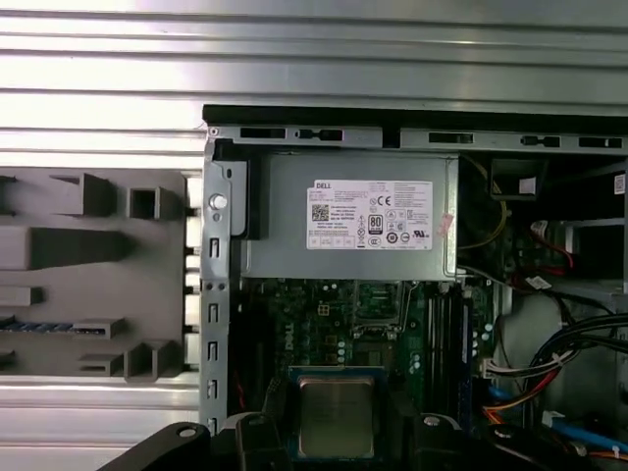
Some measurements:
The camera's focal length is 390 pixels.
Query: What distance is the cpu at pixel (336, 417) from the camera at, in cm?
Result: Roughly 14.9 centimeters from the viewpoint.
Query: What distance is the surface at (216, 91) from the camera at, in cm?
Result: Roughly 39.9 centimeters from the viewpoint.
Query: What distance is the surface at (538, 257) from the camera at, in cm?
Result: Roughly 38.7 centimeters from the viewpoint.
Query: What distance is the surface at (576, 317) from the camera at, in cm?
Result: Roughly 35.2 centimeters from the viewpoint.
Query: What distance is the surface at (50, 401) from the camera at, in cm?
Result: Roughly 39.3 centimeters from the viewpoint.
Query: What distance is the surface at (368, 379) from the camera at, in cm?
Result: Roughly 15.0 centimeters from the viewpoint.
